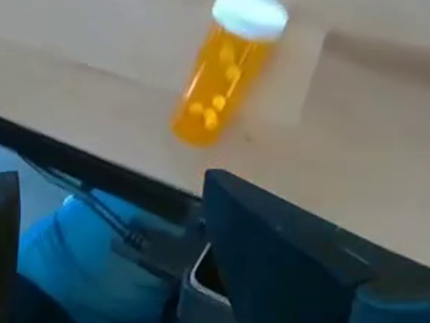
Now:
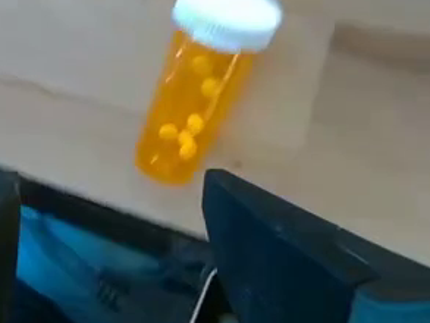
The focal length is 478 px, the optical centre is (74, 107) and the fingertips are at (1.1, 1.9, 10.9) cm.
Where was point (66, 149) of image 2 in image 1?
[111, 123]
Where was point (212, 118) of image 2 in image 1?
[231, 98]
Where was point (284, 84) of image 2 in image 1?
[287, 75]
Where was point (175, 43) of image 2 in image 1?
[209, 36]
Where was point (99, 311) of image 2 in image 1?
[126, 250]
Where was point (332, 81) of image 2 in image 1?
[323, 75]
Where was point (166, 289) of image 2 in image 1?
[185, 237]
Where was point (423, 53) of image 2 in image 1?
[388, 57]
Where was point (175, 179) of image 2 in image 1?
[201, 144]
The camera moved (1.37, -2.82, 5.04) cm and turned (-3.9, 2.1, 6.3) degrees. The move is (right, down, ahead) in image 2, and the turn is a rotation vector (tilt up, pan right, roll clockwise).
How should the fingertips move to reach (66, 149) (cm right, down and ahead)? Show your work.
Same point in image 1: (111, 123)
Lens distortion: small
Without the rotation = (111, 123) rotated by (3.9, -2.1, -6.3) degrees = (93, 87)
Parallax in y = 87 - 149 = -62 px
Pixels from centre = 87 - 107 = -20 px
Depth = (focal length · move down - pixels from centre · move ahead) / parallax = (478 · (-2.82) - (-20) · 5.04) / (-62) = (-1347.96 - (-100.8)) / (-62) = -1247.16 / (-62) = 20.1 cm
Right of the camera = (x - centre x) · depth / focal length = (66 - 74) · 20.1 / 478 = -0.3 cm
Down from the camera = (y - centre y) · depth / focal length = (149 - 107) · 20.1 / 478 = 1.8 cm
Offset = (right, down, depth) - fingertips = (-0.3, 1.8, 20.1) - (1.1, 1.9, 10.9) = (-1.4, -0.1, 9.2) cm
Between the fingers? no
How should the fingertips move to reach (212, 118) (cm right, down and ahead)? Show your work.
Same point in image 1: (231, 98)
Lens distortion: small
Without the rotation = (231, 98) rotated by (3.9, -2.1, -6.3) degrees = (209, 50)
Parallax in y = 50 - 118 = -68 px
Pixels from centre = 50 - 107 = -57 px
Depth = (focal length · move down - pixels from centre · move ahead) / parallax = (478 · (-2.82) - (-57) · 5.04) / (-68) = (-1347.96 - (-287.28)) / (-68) = -1060.68 / (-68) = 15.6 cm
Right of the camera = (x - centre x) · depth / focal length = (212 - 74) · 15.6 / 478 = 4.5 cm
Down from the camera = (y - centre y) · depth / focal length = (118 - 107) · 15.6 / 478 = 0.4 cm
Offset = (right, down, depth) - fingertips = (4.5, 0.4, 15.6) - (1.1, 1.9, 10.9) = (3.4, -1.5, 4.7) cm
Between the fingers? no
